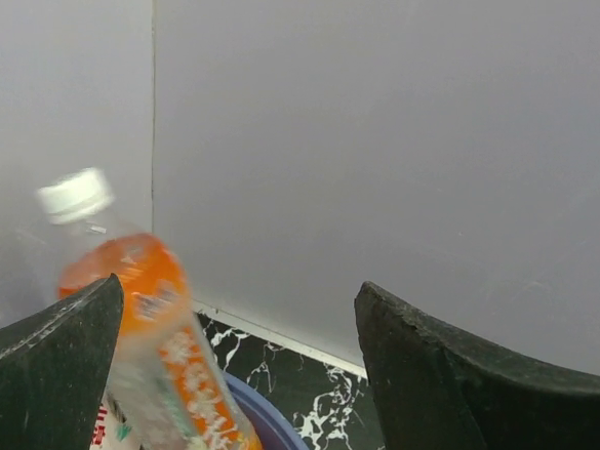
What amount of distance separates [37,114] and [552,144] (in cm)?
38.7

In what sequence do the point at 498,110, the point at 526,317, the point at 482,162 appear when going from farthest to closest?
the point at 526,317 > the point at 482,162 > the point at 498,110

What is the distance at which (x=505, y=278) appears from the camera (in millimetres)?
477

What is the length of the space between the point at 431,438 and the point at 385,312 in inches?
1.40

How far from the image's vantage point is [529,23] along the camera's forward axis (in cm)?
33.8

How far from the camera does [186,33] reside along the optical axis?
1.280ft

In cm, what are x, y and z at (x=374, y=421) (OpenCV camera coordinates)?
(9.4, 25.1, 57.5)

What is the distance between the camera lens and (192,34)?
1.280ft

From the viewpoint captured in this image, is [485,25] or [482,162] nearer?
[485,25]

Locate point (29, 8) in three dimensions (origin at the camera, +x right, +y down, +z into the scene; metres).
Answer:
(-0.157, -0.126, 0.239)

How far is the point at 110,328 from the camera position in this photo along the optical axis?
13.2cm

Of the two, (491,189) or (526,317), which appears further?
(526,317)

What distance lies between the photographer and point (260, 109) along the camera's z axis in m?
0.418

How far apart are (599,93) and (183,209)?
1.316ft

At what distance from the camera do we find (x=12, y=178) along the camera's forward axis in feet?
0.869

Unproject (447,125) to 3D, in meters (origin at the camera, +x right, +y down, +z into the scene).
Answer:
(0.121, -0.083, 0.389)

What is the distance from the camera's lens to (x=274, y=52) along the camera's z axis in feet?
1.263

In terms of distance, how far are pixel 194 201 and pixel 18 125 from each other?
258mm

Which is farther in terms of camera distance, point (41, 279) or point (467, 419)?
point (41, 279)

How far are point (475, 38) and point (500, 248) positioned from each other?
202mm

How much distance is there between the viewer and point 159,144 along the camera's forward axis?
469 mm

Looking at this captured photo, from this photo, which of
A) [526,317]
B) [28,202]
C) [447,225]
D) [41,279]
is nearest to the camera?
[28,202]

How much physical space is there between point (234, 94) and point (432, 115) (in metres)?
0.176
